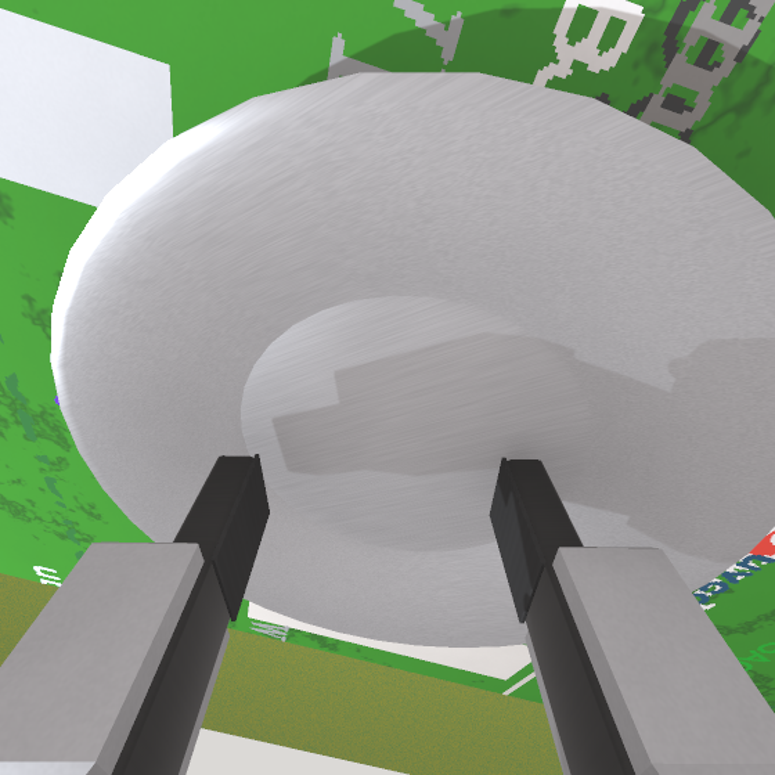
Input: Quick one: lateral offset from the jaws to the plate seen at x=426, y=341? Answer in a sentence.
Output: My estimate is 1.1 centimeters to the right.
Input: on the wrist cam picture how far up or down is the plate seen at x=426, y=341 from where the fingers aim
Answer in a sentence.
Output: I'd say 4.2 centimeters up.
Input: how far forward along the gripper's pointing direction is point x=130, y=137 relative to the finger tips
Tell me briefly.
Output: Close to 1.0 centimeters.
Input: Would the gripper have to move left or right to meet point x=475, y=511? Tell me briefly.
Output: Hmm, right.
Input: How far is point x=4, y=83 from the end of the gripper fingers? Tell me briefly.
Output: About 11.4 centimeters straight-line.
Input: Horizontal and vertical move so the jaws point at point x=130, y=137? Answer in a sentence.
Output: It needs 4.7 centimeters to the left and 8.2 centimeters up.
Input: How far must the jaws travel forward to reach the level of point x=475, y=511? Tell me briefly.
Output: 0.6 centimeters or so.
